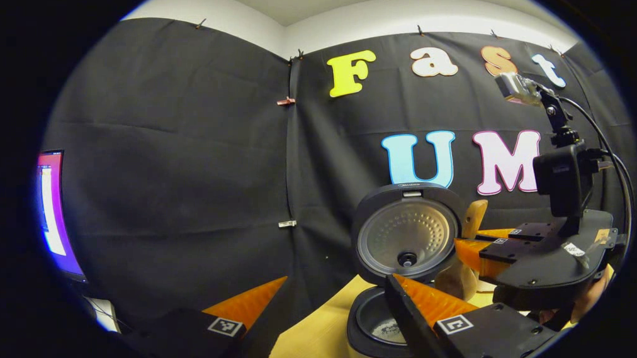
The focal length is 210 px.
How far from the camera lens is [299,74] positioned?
1095 mm

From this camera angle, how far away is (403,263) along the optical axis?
0.368 metres

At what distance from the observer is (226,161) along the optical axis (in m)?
0.776

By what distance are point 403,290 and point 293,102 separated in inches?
45.61

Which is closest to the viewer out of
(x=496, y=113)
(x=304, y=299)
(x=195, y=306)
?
(x=195, y=306)

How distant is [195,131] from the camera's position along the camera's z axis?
0.661 m

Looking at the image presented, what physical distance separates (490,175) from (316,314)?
0.914 meters

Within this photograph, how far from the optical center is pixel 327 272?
3.285ft

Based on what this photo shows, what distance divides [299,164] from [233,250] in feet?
1.923

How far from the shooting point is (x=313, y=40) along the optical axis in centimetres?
109.2

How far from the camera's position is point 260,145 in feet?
3.039

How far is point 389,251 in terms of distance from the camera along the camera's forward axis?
0.387 m

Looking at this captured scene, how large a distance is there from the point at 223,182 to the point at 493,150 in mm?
1150

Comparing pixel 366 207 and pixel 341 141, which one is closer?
pixel 366 207

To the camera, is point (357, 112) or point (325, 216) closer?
point (357, 112)

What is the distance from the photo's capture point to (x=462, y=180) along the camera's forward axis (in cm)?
70.1

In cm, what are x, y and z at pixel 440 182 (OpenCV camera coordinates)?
(52.0, 1.2, 74.7)

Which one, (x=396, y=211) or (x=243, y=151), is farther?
(x=243, y=151)

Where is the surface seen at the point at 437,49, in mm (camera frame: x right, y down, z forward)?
(587, -782, 698)

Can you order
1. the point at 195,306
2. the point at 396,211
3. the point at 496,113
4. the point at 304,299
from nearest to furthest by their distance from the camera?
the point at 396,211 → the point at 195,306 → the point at 496,113 → the point at 304,299

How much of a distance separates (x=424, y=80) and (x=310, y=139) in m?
0.685

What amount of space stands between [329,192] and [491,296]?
0.883m

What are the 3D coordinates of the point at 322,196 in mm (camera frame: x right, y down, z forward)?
(20, 102, 1023)
